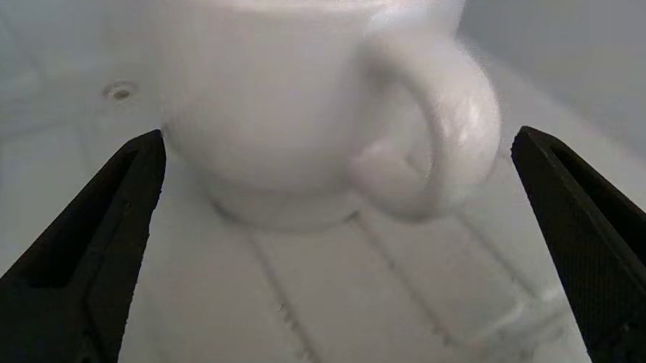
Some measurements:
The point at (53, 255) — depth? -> Approx. 3.0 inches.
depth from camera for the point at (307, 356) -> Approx. 4.9 inches.
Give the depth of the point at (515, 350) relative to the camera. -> Approx. 5.1 inches.
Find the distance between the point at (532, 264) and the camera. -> Approx. 5.8 inches.
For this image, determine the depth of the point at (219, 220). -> Approx. 6.0 inches.
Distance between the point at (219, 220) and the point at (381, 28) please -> Approx. 3.2 inches.
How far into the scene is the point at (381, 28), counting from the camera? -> Approx. 4.0 inches.
